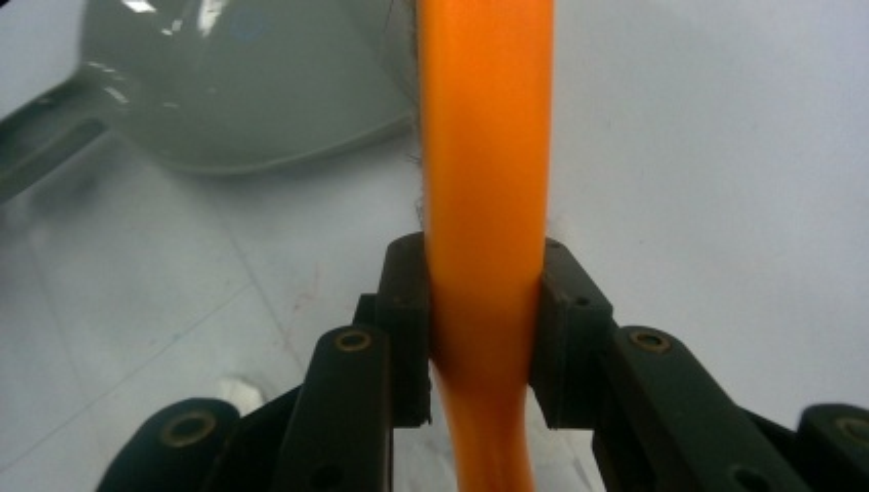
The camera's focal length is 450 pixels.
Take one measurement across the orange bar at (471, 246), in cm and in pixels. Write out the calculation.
Physical span ≈ 2.2 cm
Endpoints: (427, 246), (542, 246)
Span in pixels = 542 − 427 = 115 px
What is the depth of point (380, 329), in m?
0.075
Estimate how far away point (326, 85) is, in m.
0.199
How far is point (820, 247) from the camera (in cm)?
14.2
